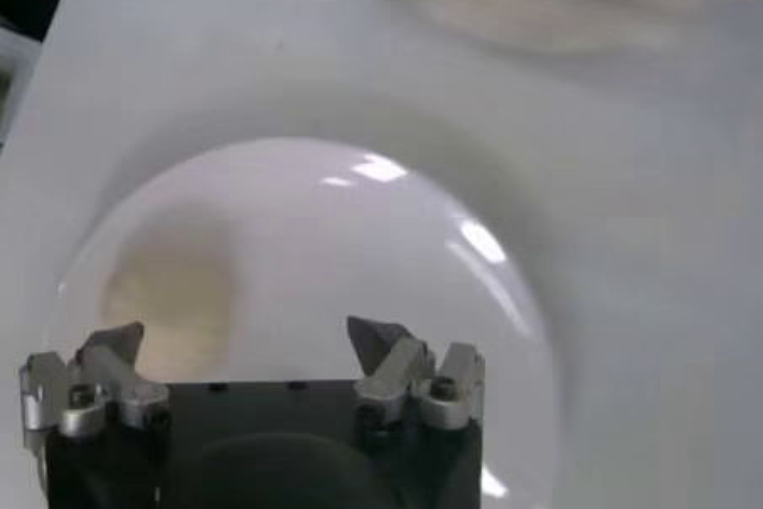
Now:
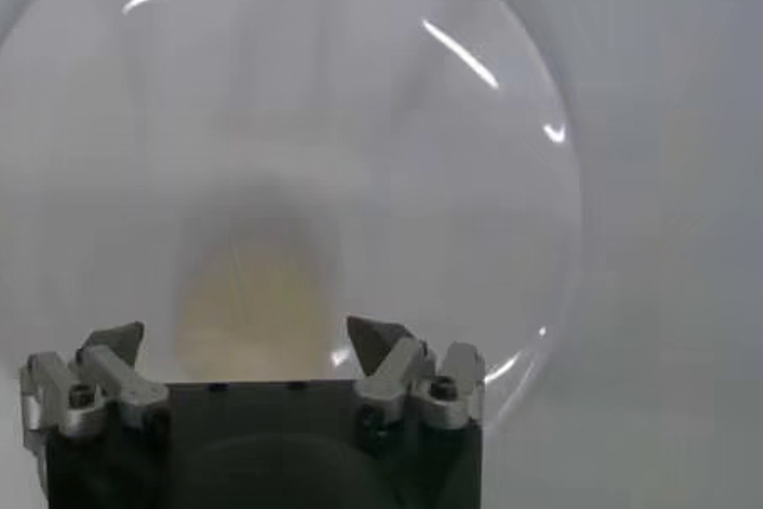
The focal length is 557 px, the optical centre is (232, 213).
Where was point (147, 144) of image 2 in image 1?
[205, 308]
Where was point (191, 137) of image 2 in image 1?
[241, 311]
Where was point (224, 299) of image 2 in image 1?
hidden
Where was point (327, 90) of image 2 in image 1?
[364, 302]
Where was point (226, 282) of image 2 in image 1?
hidden
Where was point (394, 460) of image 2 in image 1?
on the gripper
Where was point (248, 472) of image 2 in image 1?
on the gripper
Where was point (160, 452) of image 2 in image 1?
on the gripper
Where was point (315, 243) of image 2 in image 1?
hidden
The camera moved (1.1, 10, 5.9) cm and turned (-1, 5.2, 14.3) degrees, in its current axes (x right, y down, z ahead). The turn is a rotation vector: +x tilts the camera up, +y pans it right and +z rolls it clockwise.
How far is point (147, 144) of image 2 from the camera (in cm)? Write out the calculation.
In image 1: (205, 308)
Lens distortion: small
Without the rotation = (205, 308) rotated by (1, -5.2, -14.3) degrees = (178, 309)
Shift in y = 309 - 144 = 165 px
Pixels from centre = 309 - 213 = 96 px
Depth = (focal length * move down - pixels from centre * move ahead) / shift = (557 * 10 - 96 * 5.9) / 165 = (5570 - 566.4) / 165 = 5003.6 / 165 = 30.3 cm
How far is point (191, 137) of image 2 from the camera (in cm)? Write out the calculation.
In image 1: (241, 311)
Lens distortion: small
Without the rotation = (241, 311) rotated by (1, -5.2, -14.3) degrees = (214, 302)
Shift in y = 302 - 137 = 165 px
Pixels from centre = 302 - 213 = 89 px
Depth = (focal length * move down - pixels from centre * move ahead) / shift = (557 * 10 - 89 * 5.9) / 165 = (5570 - 525.1) / 165 = 5044.9 / 165 = 30.6 cm
